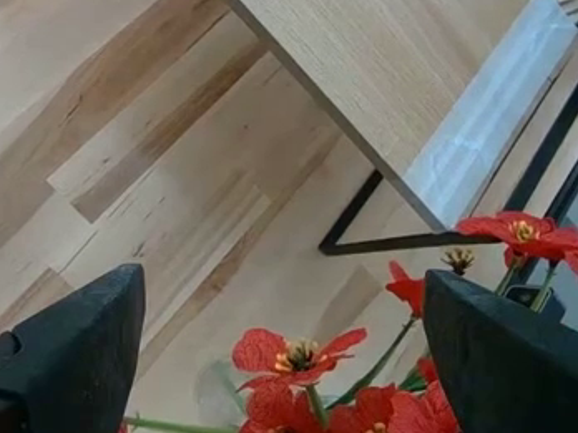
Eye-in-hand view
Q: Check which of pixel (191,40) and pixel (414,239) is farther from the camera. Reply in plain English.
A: Between pixel (191,40) and pixel (414,239), the object deeper in the scene is pixel (191,40).
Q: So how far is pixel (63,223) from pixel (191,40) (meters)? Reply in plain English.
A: The direct distance between pixel (63,223) and pixel (191,40) works out to 0.171 m.
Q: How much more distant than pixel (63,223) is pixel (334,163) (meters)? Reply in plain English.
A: How much farther pixel (334,163) is than pixel (63,223) from the camera: 0.104 m.
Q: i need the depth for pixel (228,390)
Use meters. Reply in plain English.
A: Relative to the camera, pixel (228,390) sits at a depth of 0.397 m.
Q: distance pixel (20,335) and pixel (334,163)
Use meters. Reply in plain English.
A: Between pixel (20,335) and pixel (334,163), the distance is 0.402 m.
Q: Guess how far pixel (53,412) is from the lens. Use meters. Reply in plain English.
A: Looking through the camera, pixel (53,412) is about 0.062 m away.
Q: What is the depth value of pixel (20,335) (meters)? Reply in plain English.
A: In camera coordinates, pixel (20,335) has a depth of 0.070 m.
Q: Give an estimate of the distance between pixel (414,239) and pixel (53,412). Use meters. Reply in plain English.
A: The real-world distance between pixel (414,239) and pixel (53,412) is approximately 0.295 m.
